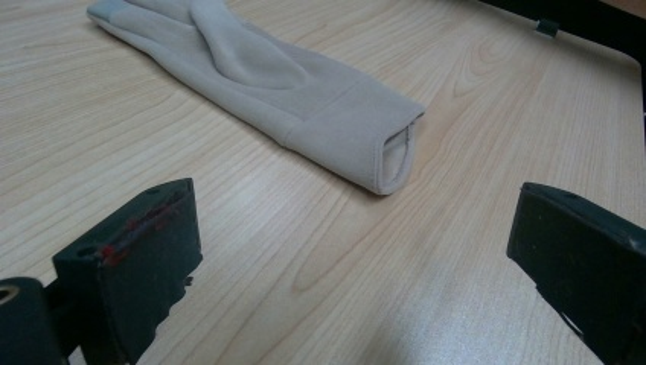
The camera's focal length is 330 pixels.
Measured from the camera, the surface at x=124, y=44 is twenty-two centimetres away.
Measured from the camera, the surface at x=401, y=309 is thirteen centimetres away.
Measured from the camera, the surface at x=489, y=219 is sixteen centimetres away.
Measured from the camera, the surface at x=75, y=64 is twenty centimetres away.
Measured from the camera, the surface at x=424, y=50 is twenty-eight centimetres away.
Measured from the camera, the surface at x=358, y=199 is sixteen centimetres away.
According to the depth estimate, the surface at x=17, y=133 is sixteen centimetres from the camera.
